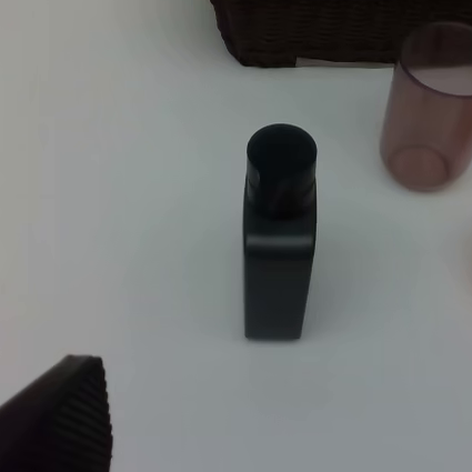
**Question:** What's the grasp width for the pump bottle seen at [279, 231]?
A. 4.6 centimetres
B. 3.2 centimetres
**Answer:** B

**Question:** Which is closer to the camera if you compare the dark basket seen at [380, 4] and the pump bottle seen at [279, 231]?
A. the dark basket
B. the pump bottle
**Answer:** B

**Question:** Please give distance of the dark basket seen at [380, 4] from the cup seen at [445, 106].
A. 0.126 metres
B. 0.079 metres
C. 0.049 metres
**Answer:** A

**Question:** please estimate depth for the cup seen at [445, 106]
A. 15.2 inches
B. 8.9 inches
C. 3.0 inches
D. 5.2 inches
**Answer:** A

